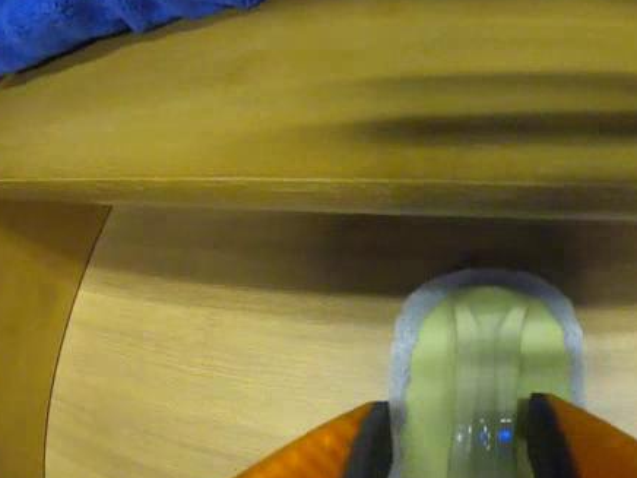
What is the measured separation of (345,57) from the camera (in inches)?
5.90

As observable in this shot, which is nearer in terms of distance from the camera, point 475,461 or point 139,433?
point 475,461

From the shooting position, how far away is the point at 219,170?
136 mm

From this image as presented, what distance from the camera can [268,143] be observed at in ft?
0.446

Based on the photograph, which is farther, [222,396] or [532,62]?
[222,396]

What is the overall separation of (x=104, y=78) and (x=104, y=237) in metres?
0.125

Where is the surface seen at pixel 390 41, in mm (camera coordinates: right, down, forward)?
(21, -77, 149)

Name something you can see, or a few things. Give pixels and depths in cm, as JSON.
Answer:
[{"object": "open drawer", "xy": [214, 364], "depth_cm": 21.5}]

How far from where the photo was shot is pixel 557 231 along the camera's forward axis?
191 millimetres

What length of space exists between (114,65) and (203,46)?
51mm

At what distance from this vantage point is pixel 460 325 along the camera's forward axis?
0.155 metres

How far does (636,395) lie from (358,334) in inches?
4.66

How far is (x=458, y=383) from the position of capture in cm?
14.4

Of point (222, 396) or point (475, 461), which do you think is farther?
point (222, 396)

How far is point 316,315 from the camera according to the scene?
0.211 m

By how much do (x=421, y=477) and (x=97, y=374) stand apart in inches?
7.30

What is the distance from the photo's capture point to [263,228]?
24.5 centimetres

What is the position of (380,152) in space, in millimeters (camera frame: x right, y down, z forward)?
(16, -26, 122)
